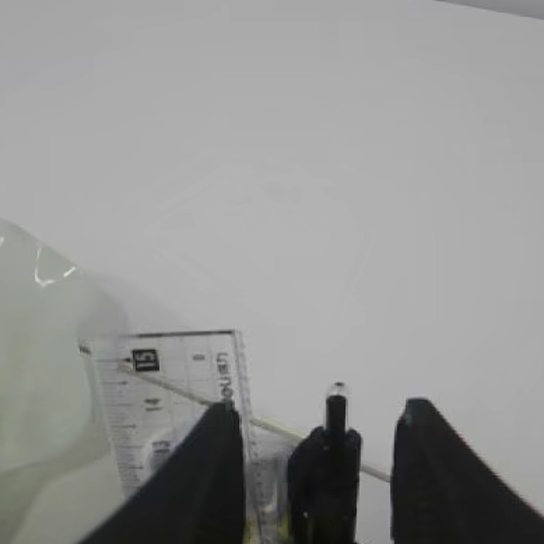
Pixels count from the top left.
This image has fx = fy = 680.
The straight-line distance between the gripper tips and the ruler at pixel (158, 379) is 4 centimetres.
